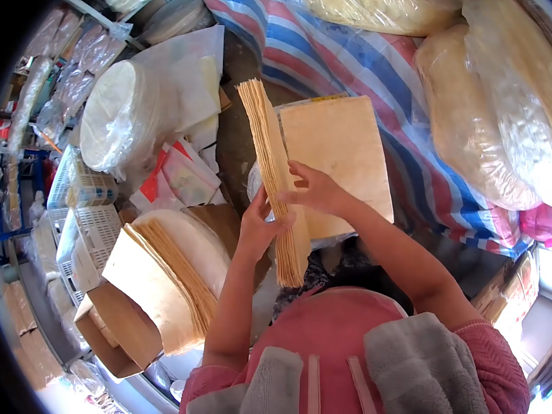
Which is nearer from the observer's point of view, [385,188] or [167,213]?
[385,188]

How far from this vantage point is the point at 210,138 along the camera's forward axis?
1.14m

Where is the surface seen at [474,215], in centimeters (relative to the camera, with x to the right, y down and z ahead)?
(72.0, 2.8, 52.4)

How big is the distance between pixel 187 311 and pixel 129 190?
0.99 meters

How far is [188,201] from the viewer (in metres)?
1.15

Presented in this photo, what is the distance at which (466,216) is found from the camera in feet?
1.82

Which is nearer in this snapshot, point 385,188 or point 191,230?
point 385,188

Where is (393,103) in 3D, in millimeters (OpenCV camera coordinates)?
(386, -357, 577)

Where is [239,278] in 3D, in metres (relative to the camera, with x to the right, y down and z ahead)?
(-0.063, 0.116, 0.333)

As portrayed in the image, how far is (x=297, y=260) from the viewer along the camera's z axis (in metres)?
0.36

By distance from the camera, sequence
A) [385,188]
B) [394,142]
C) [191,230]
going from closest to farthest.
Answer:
[385,188] < [191,230] < [394,142]

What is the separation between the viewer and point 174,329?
0.58m

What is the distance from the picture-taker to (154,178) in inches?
43.83

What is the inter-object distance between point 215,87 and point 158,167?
1.856 ft

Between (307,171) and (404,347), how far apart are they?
1.001ft

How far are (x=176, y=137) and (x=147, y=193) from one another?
41.7 centimetres

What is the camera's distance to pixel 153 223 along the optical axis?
2.111ft

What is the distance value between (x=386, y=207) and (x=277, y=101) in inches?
42.70

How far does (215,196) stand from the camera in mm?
1118

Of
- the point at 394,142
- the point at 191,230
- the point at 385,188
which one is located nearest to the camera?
the point at 385,188

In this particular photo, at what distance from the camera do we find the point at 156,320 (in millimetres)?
636

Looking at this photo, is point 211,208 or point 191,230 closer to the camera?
point 191,230

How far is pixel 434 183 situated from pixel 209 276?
91.6 cm
